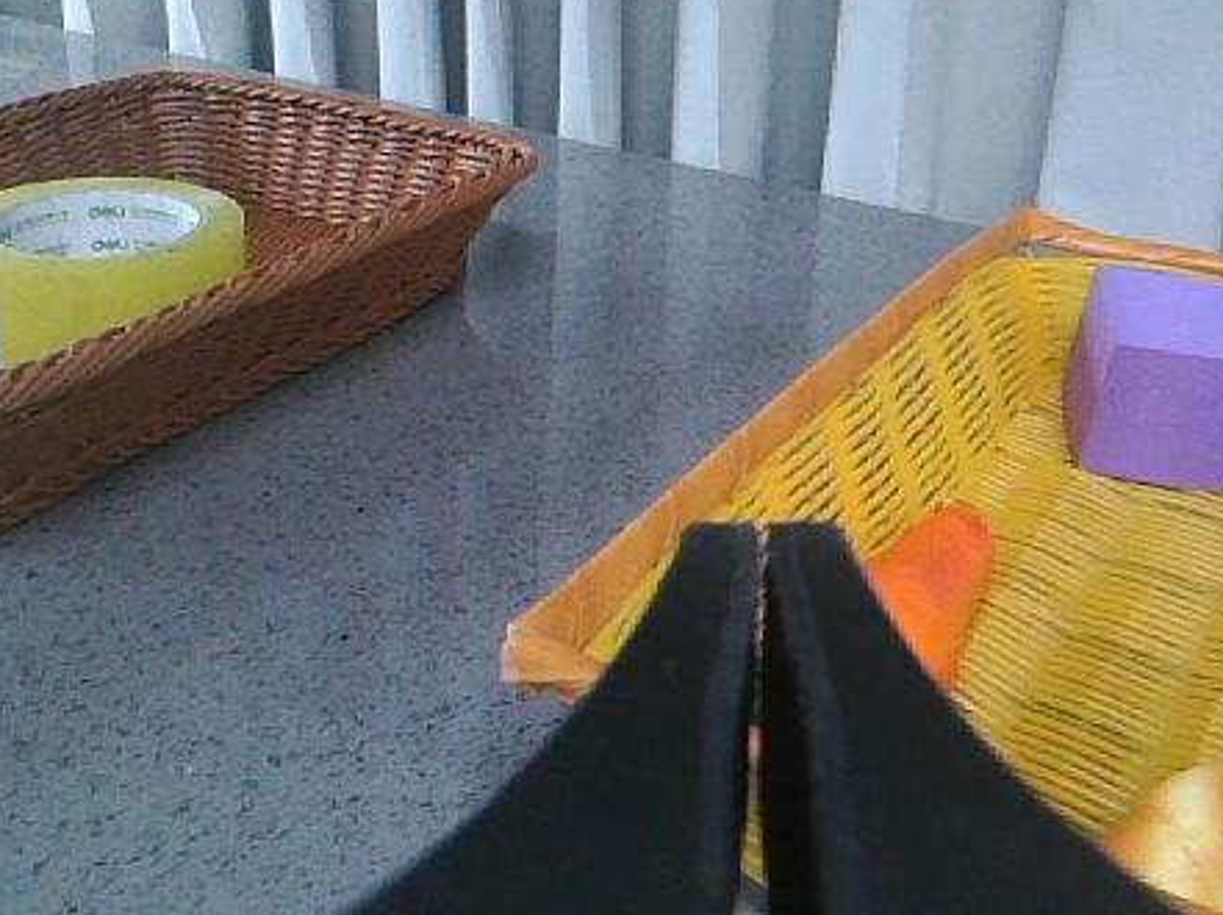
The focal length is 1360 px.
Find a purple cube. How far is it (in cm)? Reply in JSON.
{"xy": [1168, 370], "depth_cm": 49.5}
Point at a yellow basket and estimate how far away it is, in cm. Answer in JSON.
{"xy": [1163, 628], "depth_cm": 44.1}
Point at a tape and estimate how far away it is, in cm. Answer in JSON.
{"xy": [45, 262], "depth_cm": 52.2}
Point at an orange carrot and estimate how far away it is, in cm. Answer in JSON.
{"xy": [933, 572], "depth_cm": 39.9}
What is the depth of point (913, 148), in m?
0.815
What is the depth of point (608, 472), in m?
0.511
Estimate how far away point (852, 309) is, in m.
0.668
